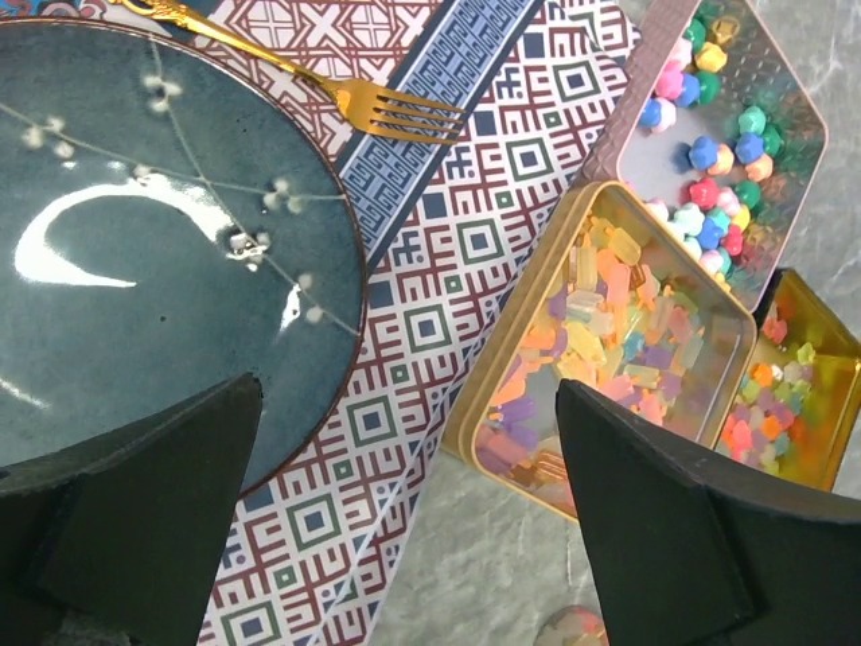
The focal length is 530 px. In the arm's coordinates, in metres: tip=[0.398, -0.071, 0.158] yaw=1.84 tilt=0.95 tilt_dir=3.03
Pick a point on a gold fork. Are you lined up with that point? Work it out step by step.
Gold fork: pixel (371, 106)
Spot straight below the gripper: (301, 354)
Error right in the image: about 0.039 m
Error up in the image: about 0.131 m
Image right, in the arm's axes = (cos(yaw), sin(yaw)) = (cos(1.84), sin(1.84)) = (-0.266, 0.964)
Image up, in the arm's axes = (-sin(yaw), cos(yaw)) = (-0.964, -0.266)
Move = error right * image right + error up * image up = 0.039 * (-0.266, 0.964) + 0.131 * (-0.964, -0.266) = (-0.137, 0.003) m
New position = tip + move = (0.398, -0.071) + (-0.137, 0.003) = (0.261, -0.068) m
Distance to move = sqrt((-0.137)^2 + 0.003^2) = 0.137 m
Lined up (within 0.02 m)? 0.137 >= 0.02, so no
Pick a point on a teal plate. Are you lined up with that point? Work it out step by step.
Teal plate: pixel (180, 242)
Spot straight below the gripper: (301, 354)
Error right in the image: about -0.054 m
Error up in the image: about 0.052 m
Image right, in the arm's axes = (cos(yaw), sin(yaw)) = (cos(1.84), sin(1.84)) = (-0.266, 0.964)
Image up, in the arm's axes = (-sin(yaw), cos(yaw)) = (-0.964, -0.266)
Move = error right * image right + error up * image up = -0.054 * (-0.266, 0.964) + 0.052 * (-0.964, -0.266) = (-0.036, -0.066) m
New position = tip + move = (0.398, -0.071) + (-0.036, -0.066) = (0.362, -0.137) m
Distance to move = sqrt((-0.036)^2 + (-0.066)^2) = 0.075 m
Lined up (within 0.02 m)? 0.075 >= 0.02, so no
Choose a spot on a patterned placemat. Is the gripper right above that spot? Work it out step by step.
Patterned placemat: pixel (318, 537)
Spot straight below the gripper: (301, 354)
Error right in the image: about 0.013 m
Error up in the image: about -0.102 m
Image right, in the arm's axes = (cos(yaw), sin(yaw)) = (cos(1.84), sin(1.84)) = (-0.266, 0.964)
Image up, in the arm's axes = (-sin(yaw), cos(yaw)) = (-0.964, -0.266)
Move = error right * image right + error up * image up = 0.013 * (-0.266, 0.964) + (-0.102) * (-0.964, -0.266) = (0.095, 0.040) m
New position = tip + move = (0.398, -0.071) + (0.095, 0.040) = (0.493, -0.031) m
Distance to move = sqrt(0.095^2 + 0.040^2) = 0.103 m
Lined up (within 0.02 m)? 0.103 >= 0.02, so no
